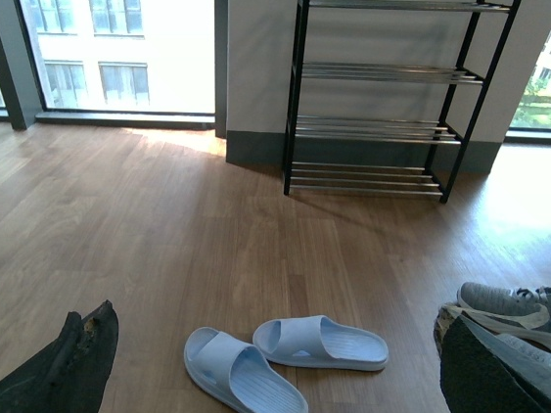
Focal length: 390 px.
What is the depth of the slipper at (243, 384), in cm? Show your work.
Real size ~ 9.6 cm
Endpoints: (230, 406), (263, 355)
Size in the image = sqrt((263 - 230)**2 + (406 - 355)**2) = 61 px
Depth = focal length * real size / size in the image = 390 * 9.6 / 61 = 61.4 cm
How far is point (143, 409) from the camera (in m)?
0.615
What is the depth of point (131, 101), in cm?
179.5
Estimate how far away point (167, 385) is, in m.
0.653
